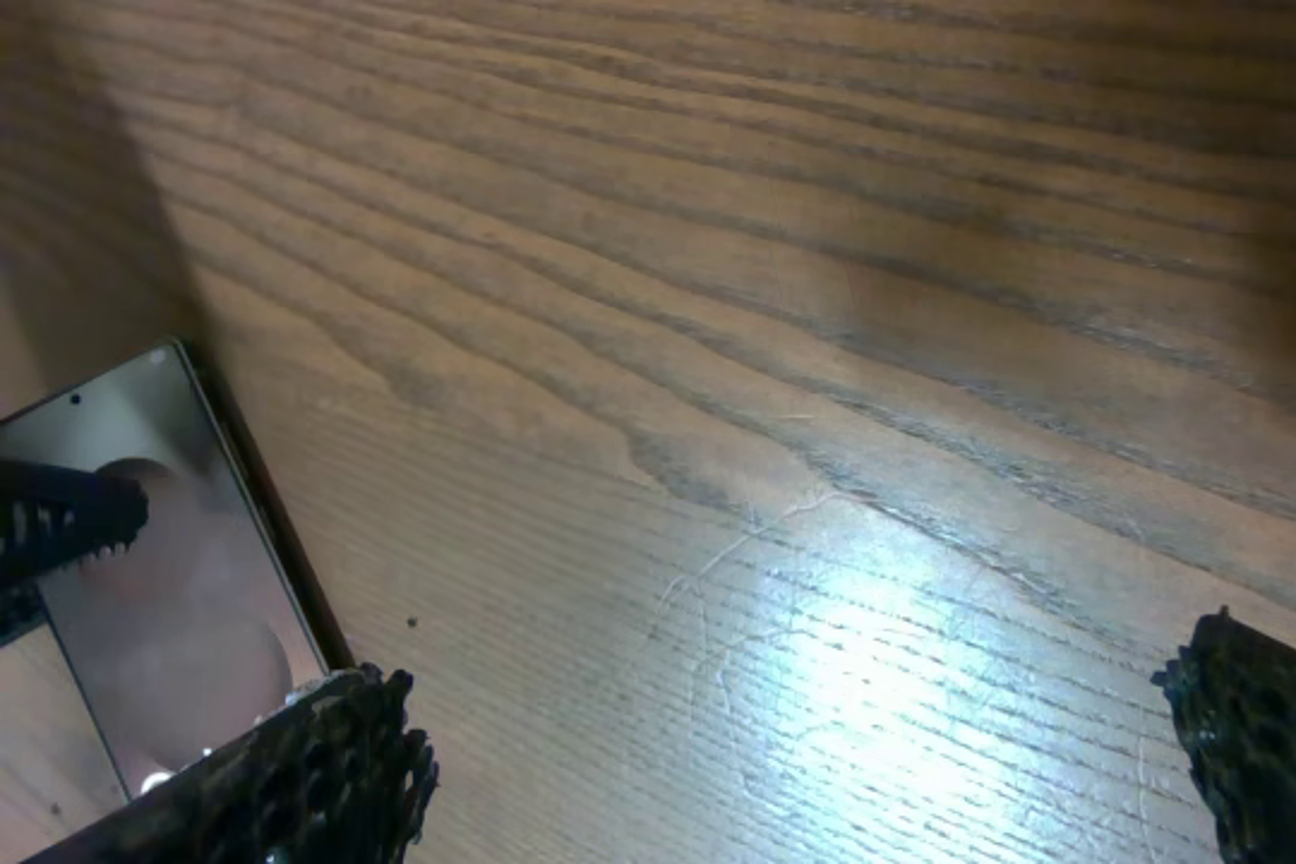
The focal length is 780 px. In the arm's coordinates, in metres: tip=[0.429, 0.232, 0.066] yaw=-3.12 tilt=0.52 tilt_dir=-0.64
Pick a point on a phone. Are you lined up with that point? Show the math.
Phone: pixel (195, 622)
Spot straight below the gripper: (909, 560)
Offset right in the image ≈ -0.229 m
Offset up in the image ≈ -0.046 m
Image right, in the arm's axes = (cos(yaw), sin(yaw)) = (cos(-3.12), sin(-3.12)) = (-1.000, -0.022)
Image up, in the arm's axes = (-sin(yaw), cos(yaw)) = (0.022, -1.000)
Move = offset right × image right + offset up × image up = -0.229 × (-1.000, -0.022) + (-0.046) × (0.022, -1.000) = (0.228, 0.051) m
Target = tip + move = (0.429, 0.232) + (0.228, 0.051) = (0.657, 0.283) m
Distance to move = √(0.228² + 0.051²) = 0.234 m
Lined up (within 0.02 m)? 0.234 ≥ 0.02, so no
